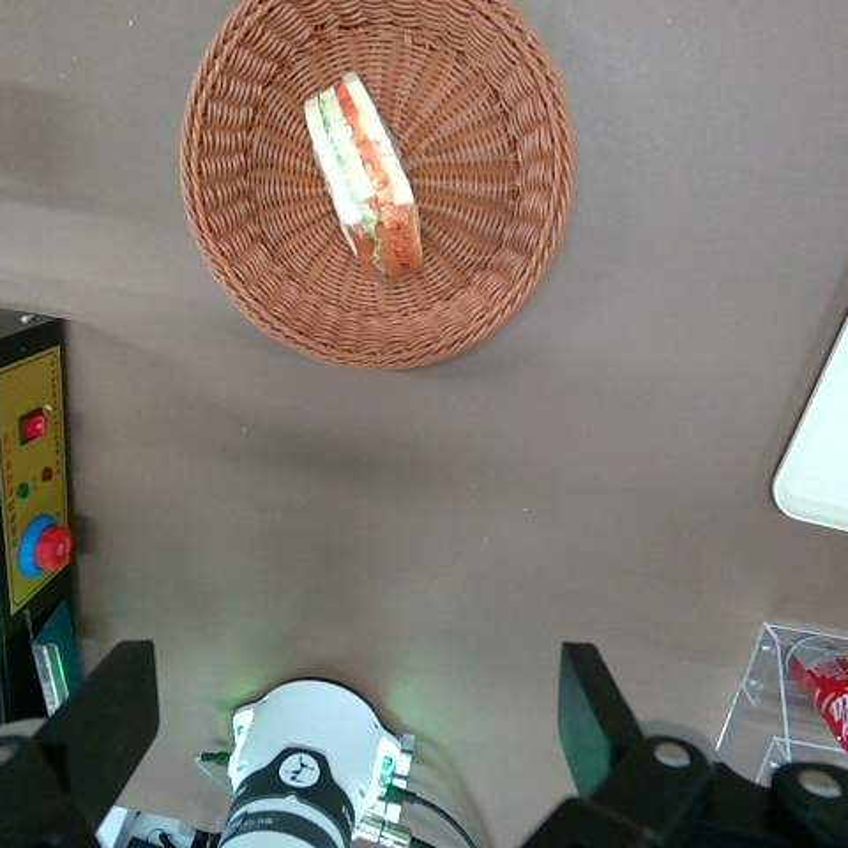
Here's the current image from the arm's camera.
The maximum extent of the small triangular white-bread sandwich is roughly 5.8 in.
The depth at the basket is 20.3 in.
Measured across, the small triangular white-bread sandwich comes to 2.0 in.
The small triangular white-bread sandwich is at a depth of 18.2 in.
